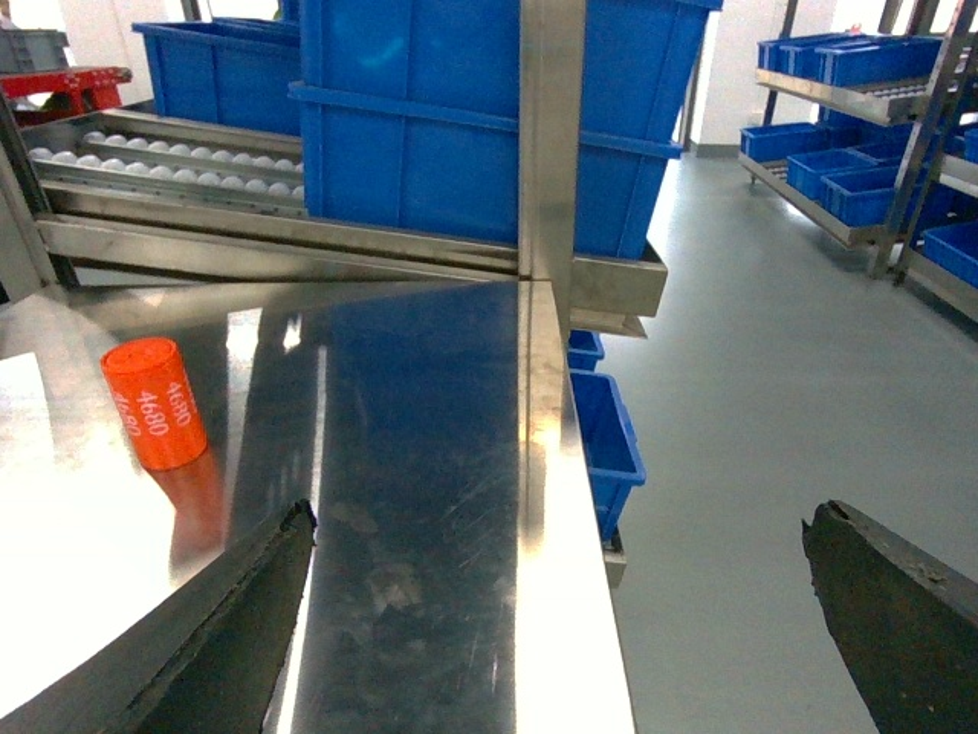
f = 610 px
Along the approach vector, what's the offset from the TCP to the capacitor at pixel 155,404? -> around 26 cm
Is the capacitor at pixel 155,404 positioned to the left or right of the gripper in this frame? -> left
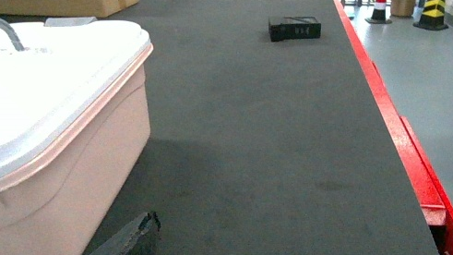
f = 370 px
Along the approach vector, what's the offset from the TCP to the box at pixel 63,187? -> around 16 cm
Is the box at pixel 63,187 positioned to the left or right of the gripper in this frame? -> left
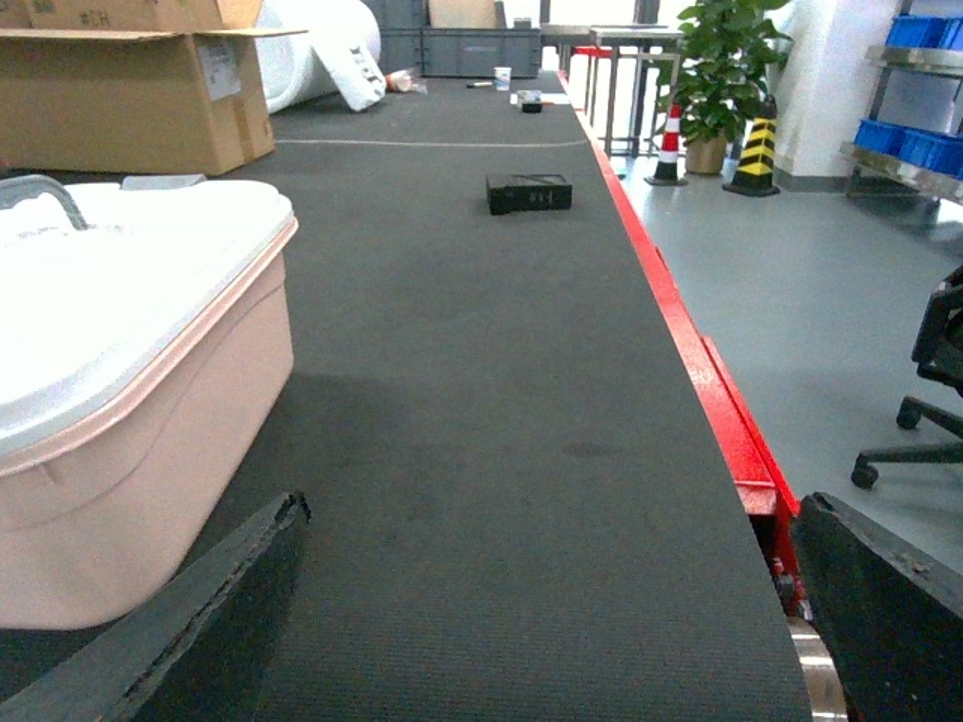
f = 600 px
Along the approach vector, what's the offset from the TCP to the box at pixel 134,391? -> around 14 cm
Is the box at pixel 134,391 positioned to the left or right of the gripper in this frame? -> left
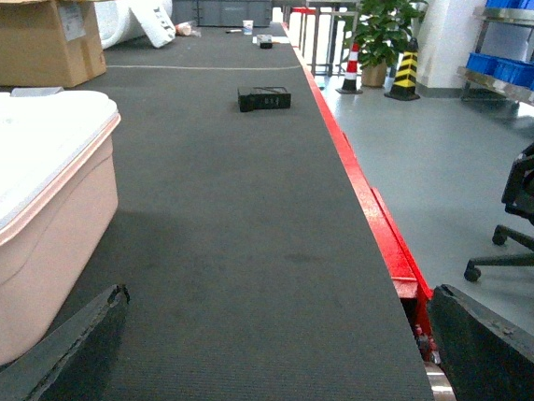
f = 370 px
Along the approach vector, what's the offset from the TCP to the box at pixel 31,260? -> around 16 cm
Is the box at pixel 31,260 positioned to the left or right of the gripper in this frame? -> left
